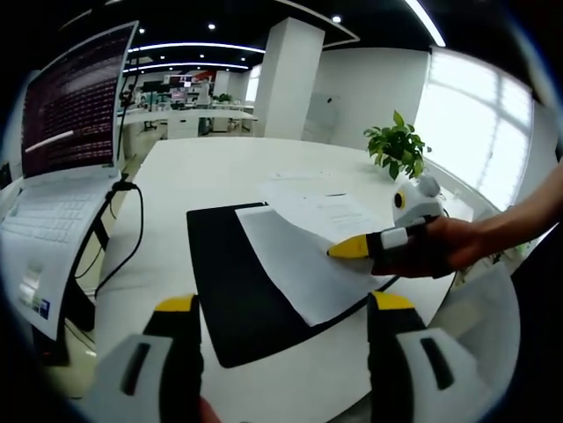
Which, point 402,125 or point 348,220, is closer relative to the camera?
point 348,220

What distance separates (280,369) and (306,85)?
3.332 meters

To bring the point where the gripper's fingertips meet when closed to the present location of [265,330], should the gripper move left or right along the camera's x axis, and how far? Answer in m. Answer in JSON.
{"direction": "left", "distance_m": 0.027}

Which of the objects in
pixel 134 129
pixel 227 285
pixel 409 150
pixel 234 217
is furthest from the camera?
pixel 134 129

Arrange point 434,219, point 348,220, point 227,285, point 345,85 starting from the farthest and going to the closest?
point 345,85
point 348,220
point 227,285
point 434,219

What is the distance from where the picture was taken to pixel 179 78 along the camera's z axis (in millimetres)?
3264

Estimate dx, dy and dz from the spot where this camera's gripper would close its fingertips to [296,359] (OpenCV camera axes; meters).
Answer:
(0.012, 0.124, 0.059)

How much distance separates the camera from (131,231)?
0.926 ft

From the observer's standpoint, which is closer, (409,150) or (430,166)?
(409,150)

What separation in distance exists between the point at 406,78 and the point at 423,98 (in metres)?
0.407

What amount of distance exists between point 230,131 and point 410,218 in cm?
524.2

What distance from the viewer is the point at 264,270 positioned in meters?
0.288

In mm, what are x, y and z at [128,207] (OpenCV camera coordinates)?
(-377, -10, 336)

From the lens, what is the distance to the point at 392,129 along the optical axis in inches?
32.31

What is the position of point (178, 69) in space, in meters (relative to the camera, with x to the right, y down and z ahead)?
(-3.970, -5.348, 4.569)

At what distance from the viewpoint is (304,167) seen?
2.468 feet

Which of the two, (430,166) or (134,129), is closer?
(430,166)

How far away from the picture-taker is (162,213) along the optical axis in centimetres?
34.9

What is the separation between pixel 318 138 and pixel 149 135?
4340 millimetres

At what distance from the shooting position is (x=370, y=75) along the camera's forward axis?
222.2 centimetres

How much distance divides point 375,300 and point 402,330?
0.100 ft

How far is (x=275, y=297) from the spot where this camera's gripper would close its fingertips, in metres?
0.152

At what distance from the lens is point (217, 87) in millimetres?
6089

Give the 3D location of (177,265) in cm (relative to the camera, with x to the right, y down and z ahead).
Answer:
(-17.2, 8.8, 25.6)

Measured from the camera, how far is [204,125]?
3.971 metres

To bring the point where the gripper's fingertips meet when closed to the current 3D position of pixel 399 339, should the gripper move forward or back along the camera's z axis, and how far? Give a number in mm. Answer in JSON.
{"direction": "back", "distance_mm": 60}

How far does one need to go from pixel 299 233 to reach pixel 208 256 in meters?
0.185
